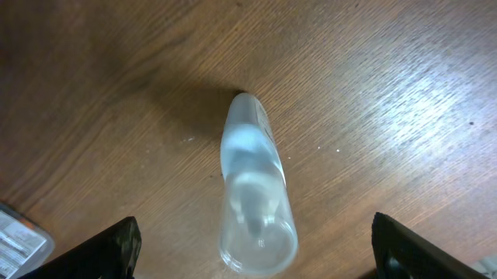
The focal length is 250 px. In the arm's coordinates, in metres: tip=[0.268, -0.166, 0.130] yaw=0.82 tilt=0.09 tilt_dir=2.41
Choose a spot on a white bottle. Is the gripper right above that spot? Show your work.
White bottle: pixel (256, 233)
Spot straight below the gripper: (246, 199)
Error right in the image ≈ 0.004 m
Error up in the image ≈ -0.014 m
Image right, in the arm's axes = (cos(yaw), sin(yaw)) = (cos(0.82), sin(0.82)) = (0.682, 0.731)
Image up, in the arm's axes = (-sin(yaw), cos(yaw)) = (-0.731, 0.682)
Move = error right × image right + error up × image up = 0.004 × (0.682, 0.731) + (-0.014) × (-0.731, 0.682) = (0.013, -0.007) m
Target = tip + move = (0.268, -0.166) + (0.013, -0.007) = (0.281, -0.173) m
Length of the move = √(0.013² + (-0.007)²) = 0.015 m
Lined up (within 0.02 m)? 0.015 < 0.02, so yes
